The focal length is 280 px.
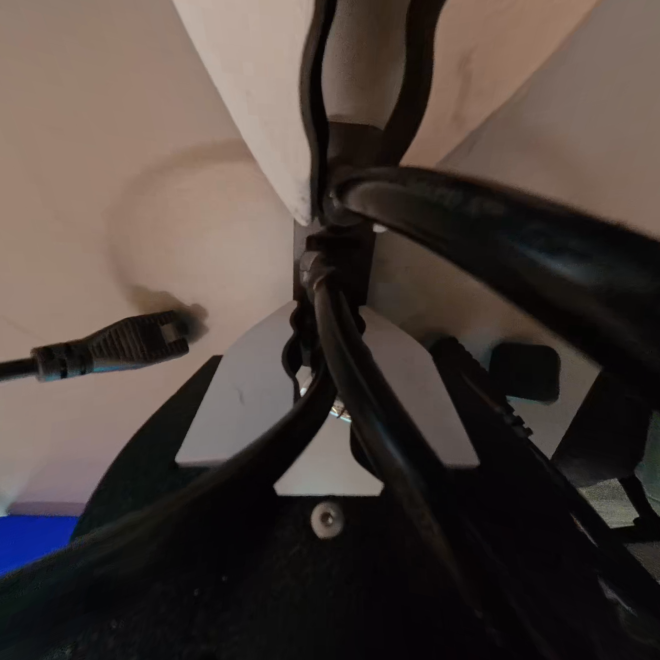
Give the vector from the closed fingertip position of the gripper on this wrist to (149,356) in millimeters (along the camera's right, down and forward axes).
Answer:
(-97, 25, 7)

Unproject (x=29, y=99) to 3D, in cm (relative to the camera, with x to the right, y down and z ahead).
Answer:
(-13.6, -10.4, 12.5)

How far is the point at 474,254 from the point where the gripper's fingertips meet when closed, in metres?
0.115

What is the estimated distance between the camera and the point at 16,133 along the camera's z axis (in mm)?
131

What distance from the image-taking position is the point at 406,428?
0.061 metres

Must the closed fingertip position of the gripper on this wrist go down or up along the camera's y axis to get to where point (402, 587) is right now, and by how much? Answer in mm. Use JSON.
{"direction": "down", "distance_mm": 49}

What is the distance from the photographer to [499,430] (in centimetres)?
6.9

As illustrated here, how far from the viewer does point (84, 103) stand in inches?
4.96

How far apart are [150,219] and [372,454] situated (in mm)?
163

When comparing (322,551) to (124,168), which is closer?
(322,551)

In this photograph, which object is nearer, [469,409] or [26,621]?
[26,621]

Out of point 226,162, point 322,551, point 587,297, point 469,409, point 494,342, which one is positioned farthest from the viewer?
point 494,342

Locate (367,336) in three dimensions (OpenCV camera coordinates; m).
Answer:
(0.014, 0.002, 0.103)

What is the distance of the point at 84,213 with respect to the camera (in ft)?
0.487

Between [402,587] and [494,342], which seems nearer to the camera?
[402,587]

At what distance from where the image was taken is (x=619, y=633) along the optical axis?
0.040m

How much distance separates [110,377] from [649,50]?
0.339 metres

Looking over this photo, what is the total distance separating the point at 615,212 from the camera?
0.471 ft

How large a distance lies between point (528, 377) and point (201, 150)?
0.211m

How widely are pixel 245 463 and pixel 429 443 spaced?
1.68 inches

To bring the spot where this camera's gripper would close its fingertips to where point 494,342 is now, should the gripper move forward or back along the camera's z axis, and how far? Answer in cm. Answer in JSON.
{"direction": "forward", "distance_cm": 3.9}

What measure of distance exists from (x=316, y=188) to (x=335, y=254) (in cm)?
5.6

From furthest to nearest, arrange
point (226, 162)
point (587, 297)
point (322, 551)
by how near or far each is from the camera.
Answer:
1. point (226, 162)
2. point (322, 551)
3. point (587, 297)

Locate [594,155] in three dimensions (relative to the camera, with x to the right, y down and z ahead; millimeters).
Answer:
(126, -83, 132)

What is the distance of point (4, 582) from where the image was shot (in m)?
0.042

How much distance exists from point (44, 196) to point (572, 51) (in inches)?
10.04

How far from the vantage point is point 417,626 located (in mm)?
38
